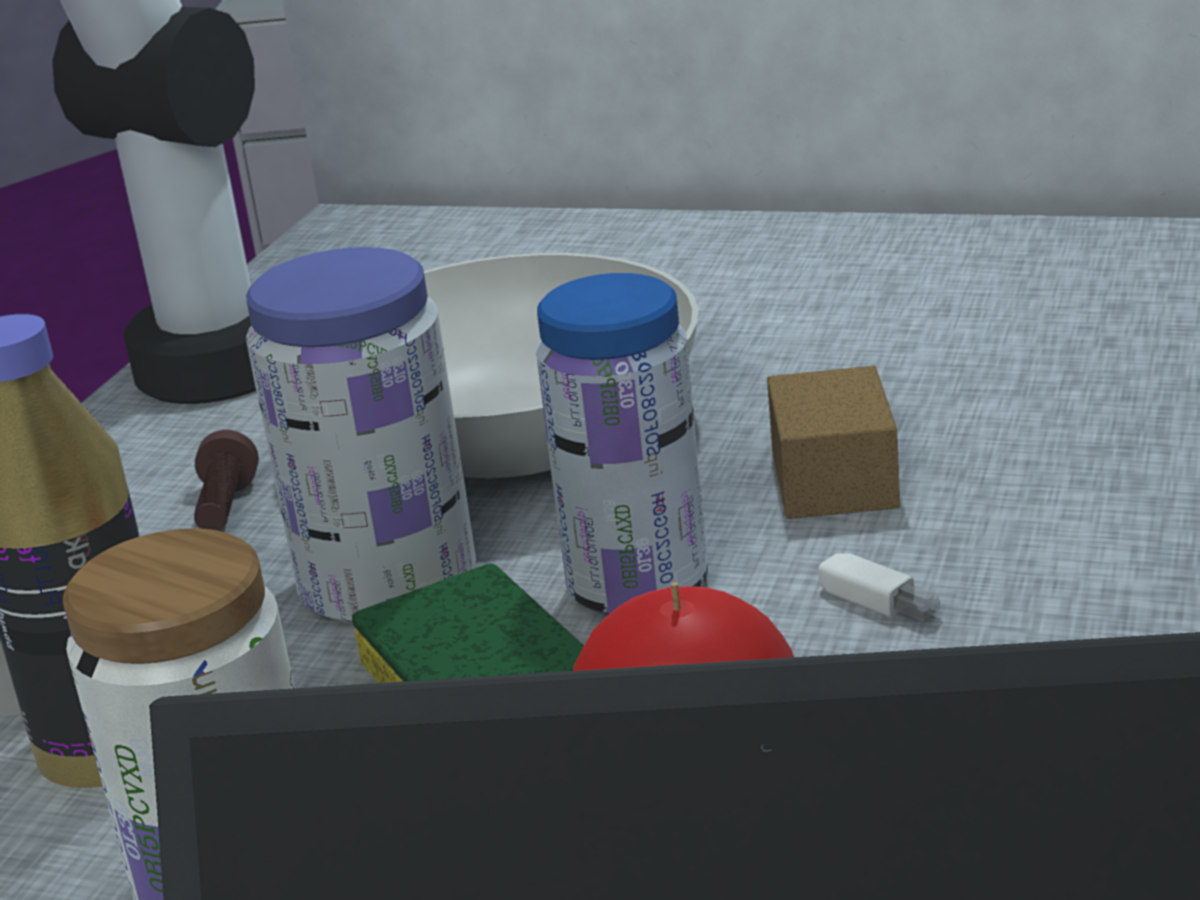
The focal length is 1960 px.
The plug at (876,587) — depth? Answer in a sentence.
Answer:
The distance between the lens and the plug at (876,587) is 31.8 in.
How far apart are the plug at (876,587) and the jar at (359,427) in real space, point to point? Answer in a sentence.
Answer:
From the plug at (876,587) to the jar at (359,427) it is 8.7 in.
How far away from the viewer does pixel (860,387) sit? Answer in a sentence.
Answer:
Relative to the camera, pixel (860,387) sits at a depth of 35.8 in.
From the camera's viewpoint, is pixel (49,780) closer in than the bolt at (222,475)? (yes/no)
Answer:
Yes.
